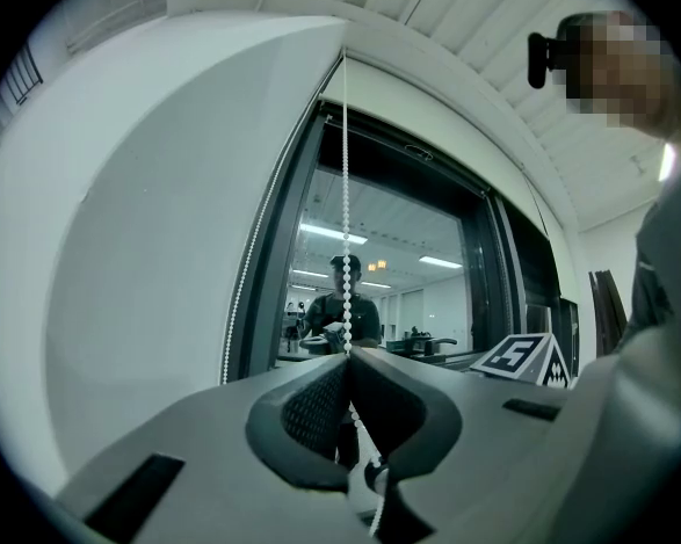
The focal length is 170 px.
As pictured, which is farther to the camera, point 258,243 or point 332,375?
point 258,243

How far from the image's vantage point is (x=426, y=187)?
647 millimetres

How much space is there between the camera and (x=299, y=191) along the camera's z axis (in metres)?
0.356

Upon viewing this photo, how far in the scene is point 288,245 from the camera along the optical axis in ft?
1.061

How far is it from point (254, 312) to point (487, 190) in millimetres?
1027

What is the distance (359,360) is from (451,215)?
89.5cm

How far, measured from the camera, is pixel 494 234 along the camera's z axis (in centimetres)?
59.1

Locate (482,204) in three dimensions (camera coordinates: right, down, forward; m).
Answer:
(0.664, -0.315, 0.649)

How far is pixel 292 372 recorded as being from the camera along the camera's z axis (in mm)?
76

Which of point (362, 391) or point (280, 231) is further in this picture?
point (280, 231)

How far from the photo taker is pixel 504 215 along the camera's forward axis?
59.2 cm

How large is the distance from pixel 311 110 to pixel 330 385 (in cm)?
61.5

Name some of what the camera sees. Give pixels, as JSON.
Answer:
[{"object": "bead chain", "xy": [346, 204]}]

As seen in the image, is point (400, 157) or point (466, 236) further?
point (466, 236)

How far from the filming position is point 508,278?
1.743 feet

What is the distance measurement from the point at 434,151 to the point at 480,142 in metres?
0.596

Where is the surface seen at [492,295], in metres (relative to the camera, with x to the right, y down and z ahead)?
(0.620, 0.099, 0.573)

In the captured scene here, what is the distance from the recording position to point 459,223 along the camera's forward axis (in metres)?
0.742
